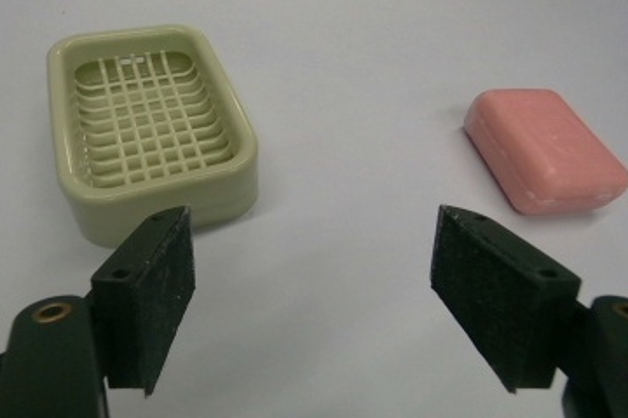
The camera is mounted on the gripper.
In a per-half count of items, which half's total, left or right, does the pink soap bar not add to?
left
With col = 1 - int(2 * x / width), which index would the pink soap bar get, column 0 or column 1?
column 0
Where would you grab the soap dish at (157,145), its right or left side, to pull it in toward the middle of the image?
right
